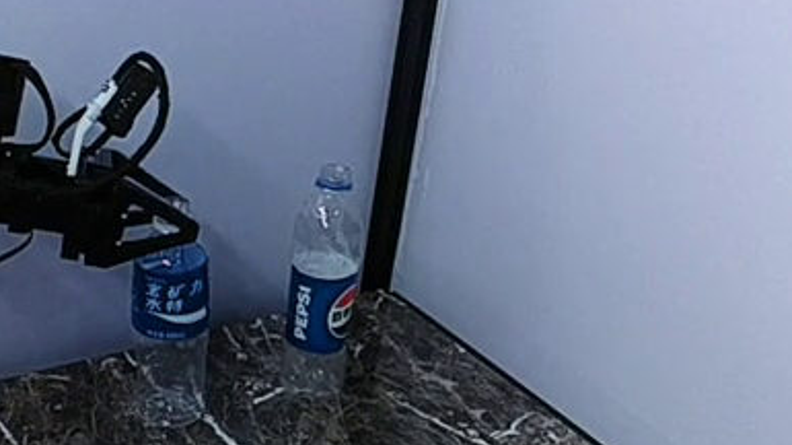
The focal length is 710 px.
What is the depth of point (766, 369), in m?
0.54
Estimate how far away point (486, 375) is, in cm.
76.1
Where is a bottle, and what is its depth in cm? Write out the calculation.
Location: (330, 233)
Opposite edges: (290, 276), (357, 283)
Size in the image = √((357 − 290)² + (283 − 276)²) = 67 px
Real size ≈ 6.0 cm
Distance from the camera = focal length × real size ÷ size in the image = 710 × 6.0 ÷ 67 = 63.6 cm
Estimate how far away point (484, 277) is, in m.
0.81
